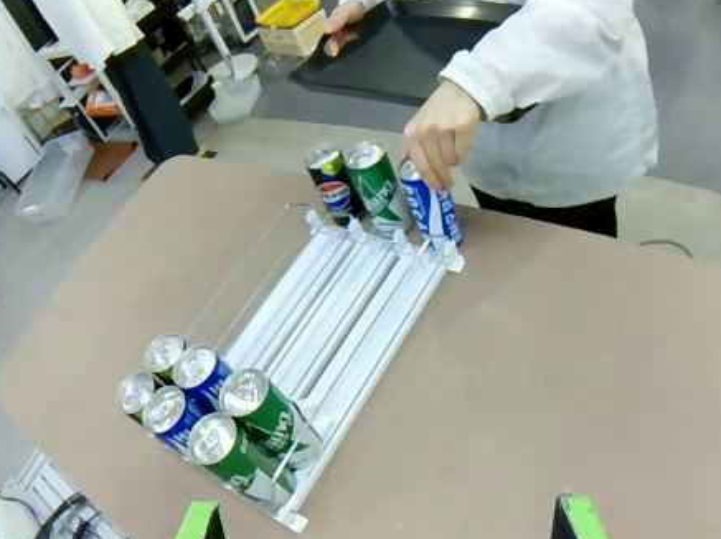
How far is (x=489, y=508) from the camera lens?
535 millimetres

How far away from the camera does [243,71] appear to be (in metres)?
3.223

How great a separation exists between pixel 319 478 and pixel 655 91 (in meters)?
2.229

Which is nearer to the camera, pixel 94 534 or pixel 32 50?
pixel 94 534

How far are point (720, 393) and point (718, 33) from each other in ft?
8.440

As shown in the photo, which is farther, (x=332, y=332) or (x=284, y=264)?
(x=284, y=264)

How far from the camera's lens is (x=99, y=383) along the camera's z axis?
83.7 centimetres

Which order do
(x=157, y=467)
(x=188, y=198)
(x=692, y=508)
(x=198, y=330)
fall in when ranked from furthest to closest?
(x=188, y=198) > (x=198, y=330) > (x=157, y=467) > (x=692, y=508)

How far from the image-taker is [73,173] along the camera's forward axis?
3113 mm

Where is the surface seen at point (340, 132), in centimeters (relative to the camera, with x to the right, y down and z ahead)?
(-9.3, -61.7, 266.4)

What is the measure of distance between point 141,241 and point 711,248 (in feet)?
5.229

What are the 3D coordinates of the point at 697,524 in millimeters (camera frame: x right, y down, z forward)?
(304, 228, 449)

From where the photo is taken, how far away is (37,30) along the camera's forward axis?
3806 mm

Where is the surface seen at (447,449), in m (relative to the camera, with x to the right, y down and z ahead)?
(0.088, 0.183, 0.590)

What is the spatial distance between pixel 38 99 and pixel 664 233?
3.764m

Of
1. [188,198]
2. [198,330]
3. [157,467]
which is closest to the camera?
[157,467]

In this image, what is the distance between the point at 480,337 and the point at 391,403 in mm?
124

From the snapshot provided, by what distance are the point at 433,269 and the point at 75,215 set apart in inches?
115.16

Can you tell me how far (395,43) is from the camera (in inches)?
33.70

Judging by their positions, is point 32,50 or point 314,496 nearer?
point 314,496

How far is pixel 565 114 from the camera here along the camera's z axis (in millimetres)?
793

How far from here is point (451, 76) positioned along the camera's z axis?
0.609 metres

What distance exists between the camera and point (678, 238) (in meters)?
1.705
